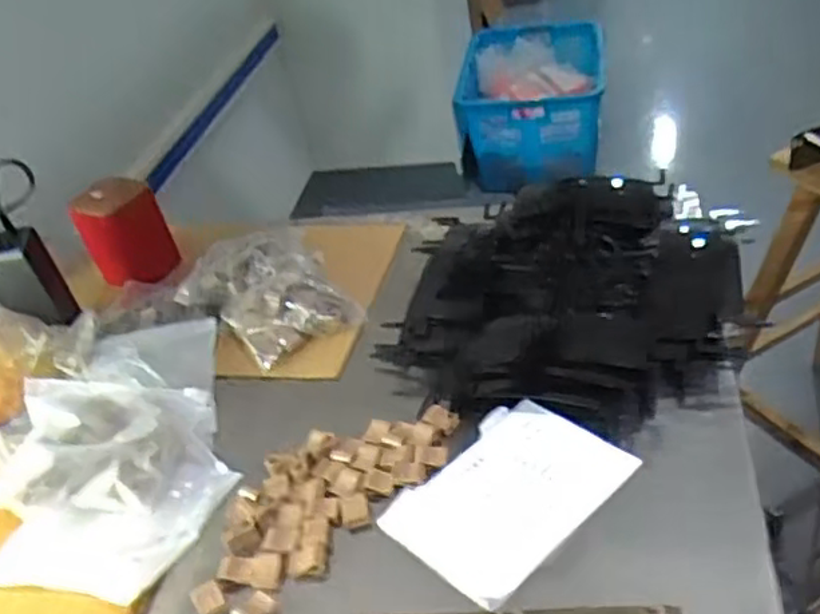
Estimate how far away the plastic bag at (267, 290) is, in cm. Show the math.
Endpoints: (218, 242), (302, 347)
Physical size ≈ 14.3 cm
Size in pixels = √((302 - 218)² + (347 - 242)²) = 134 px
Focal length ≈ 820 px
Depth = focal length × physical size / size in pixels = 820 × 14.3 / 134 = 87.5 cm
